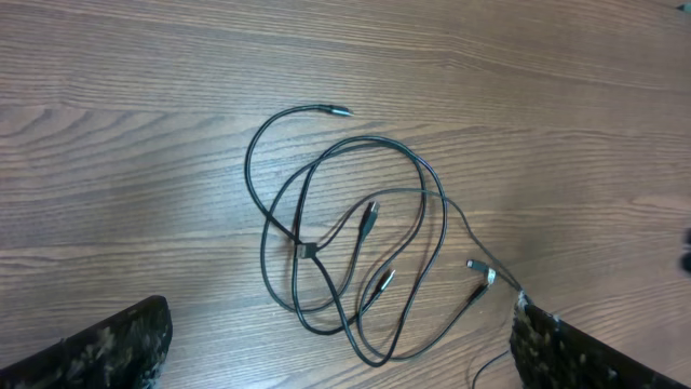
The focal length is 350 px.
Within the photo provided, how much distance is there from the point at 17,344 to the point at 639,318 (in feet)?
2.89

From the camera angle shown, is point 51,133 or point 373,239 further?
point 373,239

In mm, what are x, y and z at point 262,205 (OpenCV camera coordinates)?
(-90, 12, 378)

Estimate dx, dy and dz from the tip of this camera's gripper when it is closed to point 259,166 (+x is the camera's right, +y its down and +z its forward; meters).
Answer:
(-0.093, -0.064, 0.283)

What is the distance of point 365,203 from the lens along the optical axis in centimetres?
42.6

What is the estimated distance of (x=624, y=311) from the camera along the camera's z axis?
61.2 centimetres

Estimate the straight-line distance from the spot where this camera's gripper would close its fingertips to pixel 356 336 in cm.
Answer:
34.9

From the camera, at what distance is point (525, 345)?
0.294 feet

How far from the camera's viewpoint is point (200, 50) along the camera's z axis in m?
0.36

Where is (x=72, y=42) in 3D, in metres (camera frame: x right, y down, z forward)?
(-0.250, -0.139, 0.318)

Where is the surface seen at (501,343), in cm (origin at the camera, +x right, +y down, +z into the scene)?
(22.3, 21.3, 50.1)

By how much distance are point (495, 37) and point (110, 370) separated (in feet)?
1.92

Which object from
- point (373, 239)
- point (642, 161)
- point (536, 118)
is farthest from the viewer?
point (642, 161)

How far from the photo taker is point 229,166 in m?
0.37

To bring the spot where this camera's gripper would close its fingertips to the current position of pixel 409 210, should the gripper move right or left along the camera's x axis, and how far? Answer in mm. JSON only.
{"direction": "right", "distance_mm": 81}

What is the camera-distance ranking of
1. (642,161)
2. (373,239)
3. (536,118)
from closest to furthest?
(373,239), (536,118), (642,161)

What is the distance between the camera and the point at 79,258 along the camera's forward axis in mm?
314

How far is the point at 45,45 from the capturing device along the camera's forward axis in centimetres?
31.0

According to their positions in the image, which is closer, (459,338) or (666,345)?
(459,338)

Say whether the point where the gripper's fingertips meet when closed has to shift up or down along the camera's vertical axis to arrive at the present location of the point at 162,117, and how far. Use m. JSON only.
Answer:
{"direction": "up", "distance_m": 0.110}

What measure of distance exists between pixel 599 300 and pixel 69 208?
750 millimetres

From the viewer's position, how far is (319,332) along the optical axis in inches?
15.58

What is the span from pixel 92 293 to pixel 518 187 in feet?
1.77

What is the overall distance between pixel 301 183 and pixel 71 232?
0.22m

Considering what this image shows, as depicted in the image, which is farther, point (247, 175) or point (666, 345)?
point (666, 345)

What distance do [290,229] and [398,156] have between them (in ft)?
0.54

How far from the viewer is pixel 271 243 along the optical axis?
38.1 centimetres
